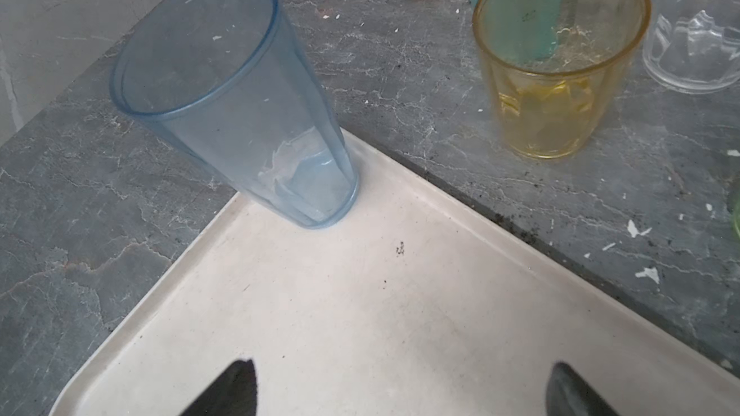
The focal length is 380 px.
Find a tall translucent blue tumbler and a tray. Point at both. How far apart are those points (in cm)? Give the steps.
Tall translucent blue tumbler: at (211, 38), depth ≈ 20.5 cm
Tray: at (402, 322), depth ≈ 22.3 cm
Difference across the image ≈ 18.3 cm
Depth difference = 22.3 - 20.5 = 1.8 cm
Total distance = √(difference across the image² + depth difference²) = √(18.3² + 1.8²) = 18.4 cm
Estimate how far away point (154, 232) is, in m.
0.311
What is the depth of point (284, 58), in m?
0.167
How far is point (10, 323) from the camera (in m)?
0.304
